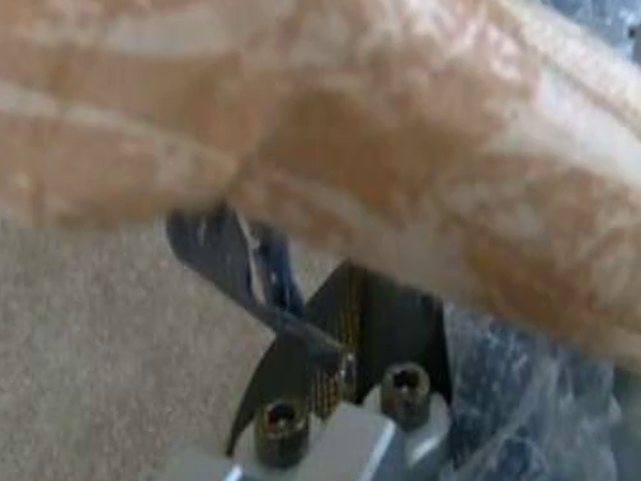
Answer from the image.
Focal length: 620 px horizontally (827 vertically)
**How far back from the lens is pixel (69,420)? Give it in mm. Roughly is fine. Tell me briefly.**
Somewhere near 443 millimetres.

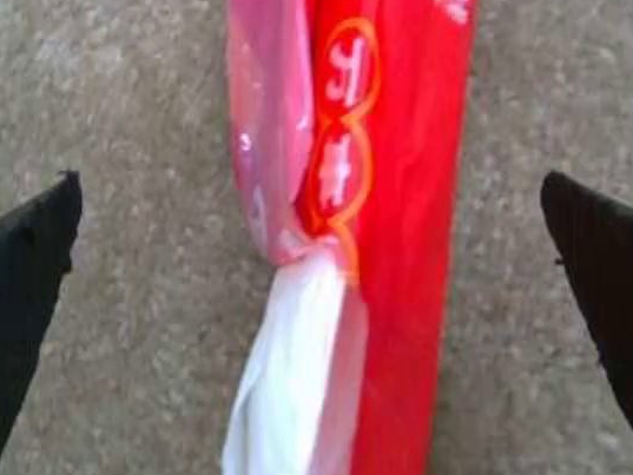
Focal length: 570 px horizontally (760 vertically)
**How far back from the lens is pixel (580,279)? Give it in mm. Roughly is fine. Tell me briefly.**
Somewhere near 116 millimetres.

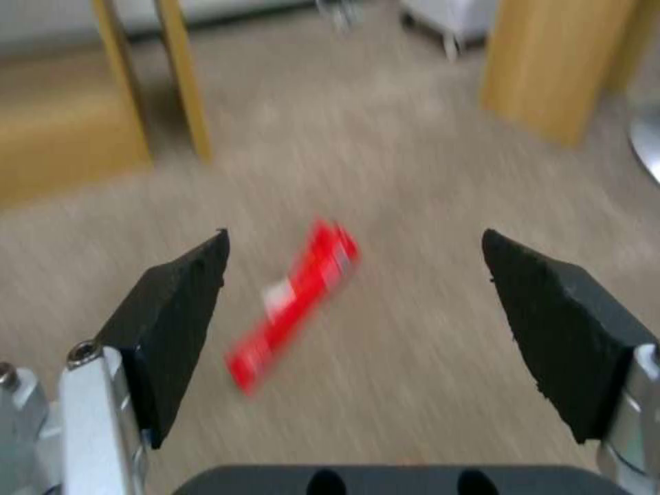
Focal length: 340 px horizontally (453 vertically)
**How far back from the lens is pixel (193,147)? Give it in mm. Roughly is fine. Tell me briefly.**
Somewhere near 676 millimetres.

